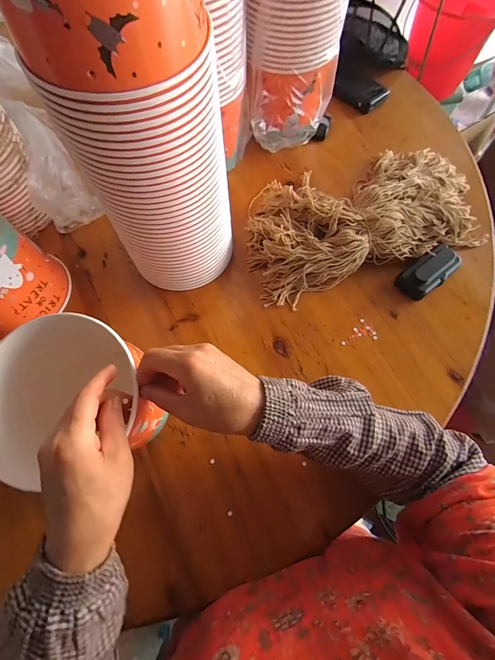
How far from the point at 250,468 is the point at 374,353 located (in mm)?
234

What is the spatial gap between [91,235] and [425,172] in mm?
578

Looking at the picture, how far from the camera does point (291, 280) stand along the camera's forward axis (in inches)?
18.93

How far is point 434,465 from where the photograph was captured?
30.1 cm

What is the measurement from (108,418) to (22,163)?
17.97 inches

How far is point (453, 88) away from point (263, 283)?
1480 millimetres

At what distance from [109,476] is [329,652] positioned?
0.213 metres

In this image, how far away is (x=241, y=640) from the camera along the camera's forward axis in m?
0.264

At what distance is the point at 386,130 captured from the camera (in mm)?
635

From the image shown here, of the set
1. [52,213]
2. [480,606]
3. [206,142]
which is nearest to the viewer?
[480,606]

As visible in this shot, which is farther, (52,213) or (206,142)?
(52,213)

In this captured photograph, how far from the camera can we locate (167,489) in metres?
0.391

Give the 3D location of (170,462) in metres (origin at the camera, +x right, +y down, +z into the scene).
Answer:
(-0.100, 0.170, 0.402)

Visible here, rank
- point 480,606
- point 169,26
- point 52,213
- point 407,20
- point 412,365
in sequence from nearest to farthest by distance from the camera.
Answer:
point 480,606
point 169,26
point 412,365
point 52,213
point 407,20

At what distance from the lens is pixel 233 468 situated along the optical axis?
39.4cm

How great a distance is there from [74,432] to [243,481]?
236mm

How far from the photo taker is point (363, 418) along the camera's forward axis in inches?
11.46

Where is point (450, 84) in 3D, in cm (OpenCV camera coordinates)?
(85.5, -103.3, 131.1)

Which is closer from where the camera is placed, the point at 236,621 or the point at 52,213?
the point at 236,621

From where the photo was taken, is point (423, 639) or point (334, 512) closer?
point (423, 639)

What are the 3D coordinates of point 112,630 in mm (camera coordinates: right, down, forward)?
(-103, 230, 239)

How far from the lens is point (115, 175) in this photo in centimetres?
34.8

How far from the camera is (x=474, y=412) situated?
723 mm
